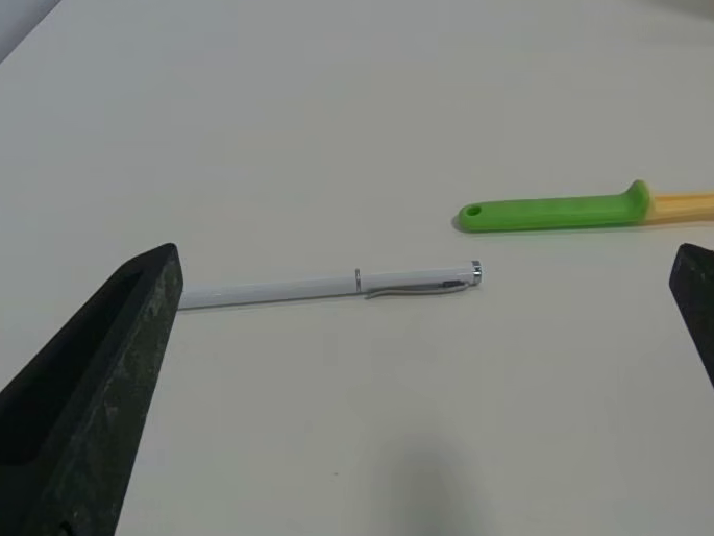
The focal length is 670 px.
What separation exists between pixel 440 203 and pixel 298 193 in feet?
0.212

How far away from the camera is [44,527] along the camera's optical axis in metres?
0.071

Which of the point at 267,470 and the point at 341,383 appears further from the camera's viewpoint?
the point at 341,383

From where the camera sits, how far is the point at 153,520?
19.0cm

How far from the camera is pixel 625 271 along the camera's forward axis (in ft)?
0.846

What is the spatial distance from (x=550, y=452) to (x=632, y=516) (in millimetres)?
28

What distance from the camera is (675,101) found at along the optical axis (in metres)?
0.360

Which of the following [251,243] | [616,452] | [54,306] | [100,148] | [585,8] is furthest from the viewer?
[585,8]

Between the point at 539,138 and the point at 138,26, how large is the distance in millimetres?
298

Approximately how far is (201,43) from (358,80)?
122 mm

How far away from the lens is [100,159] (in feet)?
1.114

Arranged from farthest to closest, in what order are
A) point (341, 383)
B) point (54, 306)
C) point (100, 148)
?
point (100, 148), point (54, 306), point (341, 383)

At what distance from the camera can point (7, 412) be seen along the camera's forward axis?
0.083 metres

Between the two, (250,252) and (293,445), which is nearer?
(293,445)

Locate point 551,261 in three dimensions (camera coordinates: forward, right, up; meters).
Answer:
(0.265, 0.077, 0.003)

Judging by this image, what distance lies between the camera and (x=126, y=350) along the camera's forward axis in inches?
3.74

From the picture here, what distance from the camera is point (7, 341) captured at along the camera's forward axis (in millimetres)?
247

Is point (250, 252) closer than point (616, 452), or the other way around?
point (616, 452)

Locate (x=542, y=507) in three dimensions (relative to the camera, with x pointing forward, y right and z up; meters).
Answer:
(0.186, 0.052, -0.067)

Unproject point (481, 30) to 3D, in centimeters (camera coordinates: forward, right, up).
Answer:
(44.4, 8.2, 15.6)

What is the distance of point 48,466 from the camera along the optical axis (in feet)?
0.242

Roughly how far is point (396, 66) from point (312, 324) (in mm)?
220

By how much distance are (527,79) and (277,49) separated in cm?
15.9
